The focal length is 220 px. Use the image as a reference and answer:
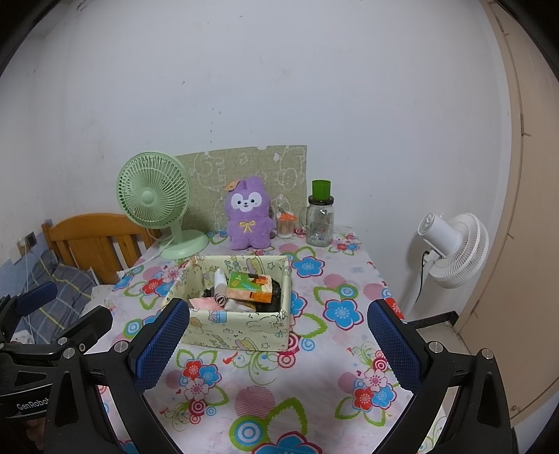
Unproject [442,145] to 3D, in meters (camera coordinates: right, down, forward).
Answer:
(0.631, -0.361, 0.584)

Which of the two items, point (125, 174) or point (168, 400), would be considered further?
point (125, 174)

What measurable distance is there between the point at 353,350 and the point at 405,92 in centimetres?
78.6

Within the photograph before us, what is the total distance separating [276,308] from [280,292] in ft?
0.098

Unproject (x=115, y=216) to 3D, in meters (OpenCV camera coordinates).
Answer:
(-0.662, -0.092, 0.691)

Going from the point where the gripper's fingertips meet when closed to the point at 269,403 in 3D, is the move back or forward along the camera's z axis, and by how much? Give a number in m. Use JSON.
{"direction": "forward", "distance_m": 0.110}

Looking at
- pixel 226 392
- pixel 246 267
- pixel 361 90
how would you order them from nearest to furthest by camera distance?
pixel 226 392 < pixel 246 267 < pixel 361 90

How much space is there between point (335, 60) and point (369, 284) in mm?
668

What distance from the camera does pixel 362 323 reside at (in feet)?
1.189

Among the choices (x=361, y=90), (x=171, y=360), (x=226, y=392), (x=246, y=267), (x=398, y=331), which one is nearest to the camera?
(x=398, y=331)

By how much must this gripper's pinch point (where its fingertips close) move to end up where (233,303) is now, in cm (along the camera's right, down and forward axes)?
(-7.3, 6.7, 20.2)

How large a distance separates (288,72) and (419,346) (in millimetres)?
716

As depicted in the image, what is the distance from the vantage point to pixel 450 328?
3.354ft

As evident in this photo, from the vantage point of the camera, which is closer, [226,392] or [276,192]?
[226,392]

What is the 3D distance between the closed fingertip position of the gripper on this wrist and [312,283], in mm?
368

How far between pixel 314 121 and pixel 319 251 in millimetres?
401

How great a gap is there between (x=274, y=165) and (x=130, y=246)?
2.200 feet

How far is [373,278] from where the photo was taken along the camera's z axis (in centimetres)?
47.9

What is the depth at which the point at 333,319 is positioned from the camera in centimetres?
37.9

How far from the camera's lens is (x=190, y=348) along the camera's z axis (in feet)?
1.069

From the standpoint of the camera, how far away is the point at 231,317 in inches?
10.96

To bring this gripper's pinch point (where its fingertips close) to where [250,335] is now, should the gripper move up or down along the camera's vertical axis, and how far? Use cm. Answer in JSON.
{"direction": "down", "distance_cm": 10.8}

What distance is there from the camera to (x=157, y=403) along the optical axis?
0.219 meters

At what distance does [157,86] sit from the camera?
0.509 metres

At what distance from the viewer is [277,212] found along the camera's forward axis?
722mm

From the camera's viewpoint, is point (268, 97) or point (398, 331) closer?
point (398, 331)

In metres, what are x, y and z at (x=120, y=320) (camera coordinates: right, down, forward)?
(-0.357, 0.184, 0.365)
